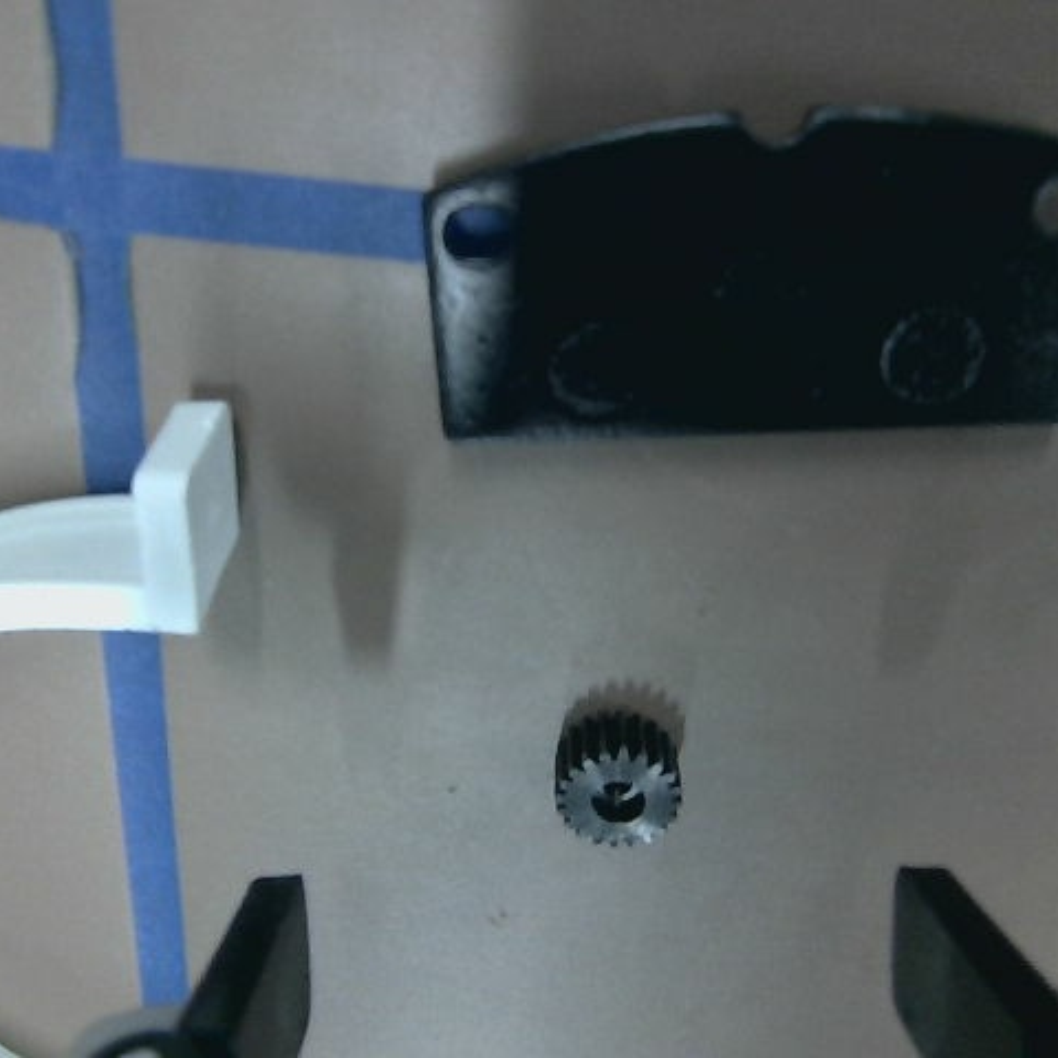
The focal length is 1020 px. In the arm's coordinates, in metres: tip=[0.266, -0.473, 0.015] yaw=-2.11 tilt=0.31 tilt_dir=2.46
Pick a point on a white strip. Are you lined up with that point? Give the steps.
White strip: pixel (3, 576)
Where the gripper would land: (591, 831)
Gap right in the picture ≈ -0.084 m
Gap up in the picture ≈ 0.055 m
Picture right, in the arm's axes = (cos(yaw), sin(yaw)) = (cos(-2.11), sin(-2.11)) = (-0.513, -0.858)
Picture up, in the arm's axes = (-sin(yaw), cos(yaw)) = (0.858, -0.513)
Move = gap right × picture right + gap up × picture up = -0.084 × (-0.513, -0.858) + 0.055 × (0.858, -0.513) = (0.090, 0.044) m
New position = tip + move = (0.266, -0.473) + (0.090, 0.044) = (0.356, -0.429) m
Length of the move = √(0.090² + 0.044²) = 0.100 m
Lined up (within 0.02 m)? 0.100 ≥ 0.02, so no
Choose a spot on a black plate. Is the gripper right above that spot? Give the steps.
Black plate: pixel (774, 274)
Where the gripper would land: (591, 831)
Gap right in the picture ≈ 0.024 m
Gap up in the picture ≈ 0.094 m
Picture right, in the arm's axes = (cos(yaw), sin(yaw)) = (cos(-2.11), sin(-2.11)) = (-0.513, -0.858)
Picture up, in the arm's axes = (-sin(yaw), cos(yaw)) = (0.858, -0.513)
Move = gap right × picture right + gap up × picture up = 0.024 × (-0.513, -0.858) + 0.094 × (0.858, -0.513) = (0.068, -0.069) m
New position = tip + move = (0.266, -0.473) + (0.068, -0.069) = (0.334, -0.542) m
Length of the move = √(0.068² + (-0.069)²) = 0.097 m
Lined up (within 0.02 m)? 0.097 ≥ 0.02, so no
